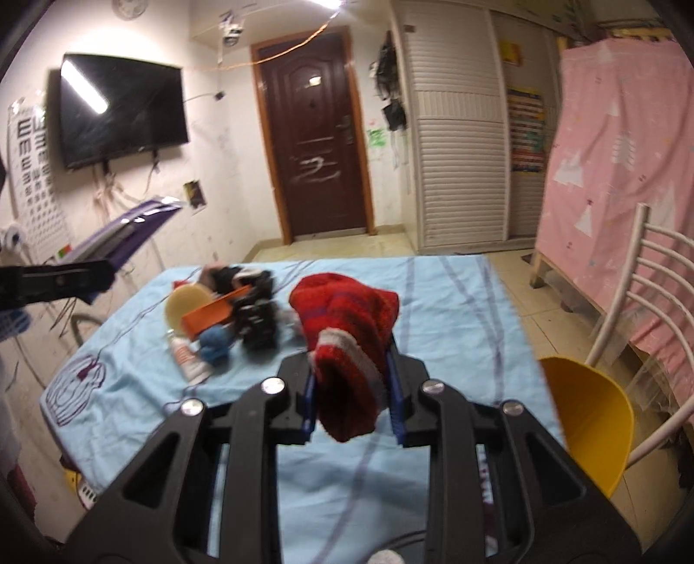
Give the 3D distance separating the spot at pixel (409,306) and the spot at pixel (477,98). 187.8 centimetres.
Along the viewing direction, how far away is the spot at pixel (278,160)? 227.5 centimetres.
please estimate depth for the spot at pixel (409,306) 27.2 centimetres.
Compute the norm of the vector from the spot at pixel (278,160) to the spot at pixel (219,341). 240.3 centimetres.
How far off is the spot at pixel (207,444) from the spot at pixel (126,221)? 15.9 centimetres.
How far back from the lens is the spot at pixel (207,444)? 6.0 centimetres.
